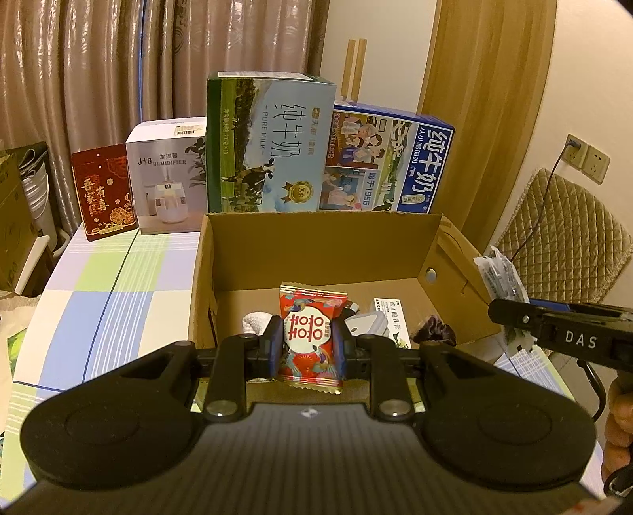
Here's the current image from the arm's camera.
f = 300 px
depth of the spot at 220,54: 40.7 in
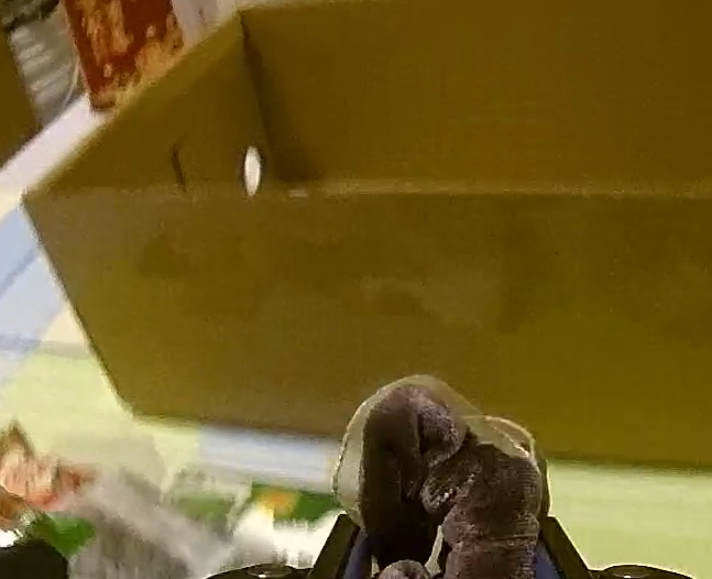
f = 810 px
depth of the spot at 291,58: 19.1 in
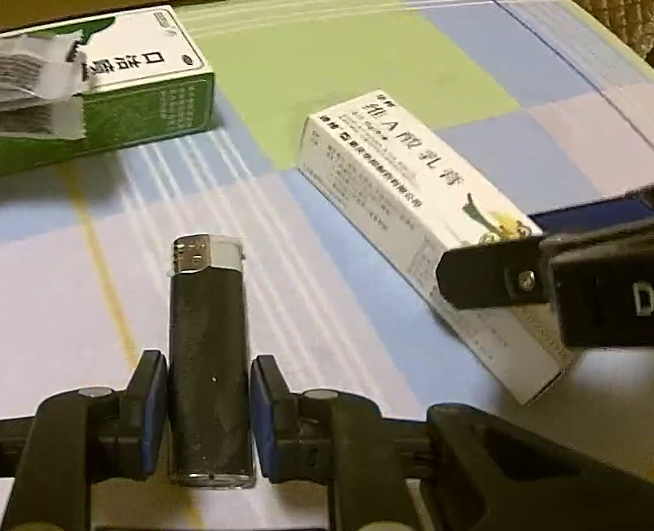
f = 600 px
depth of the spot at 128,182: 8.2 in
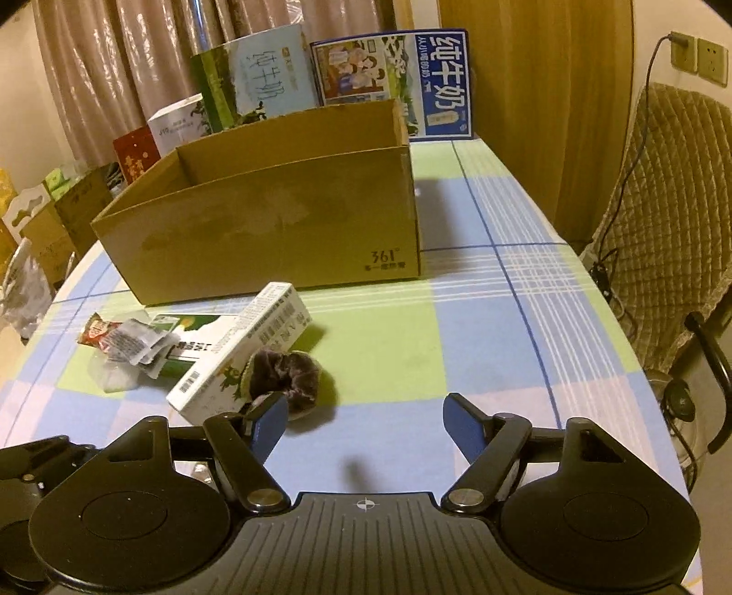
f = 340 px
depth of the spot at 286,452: 8.4 in
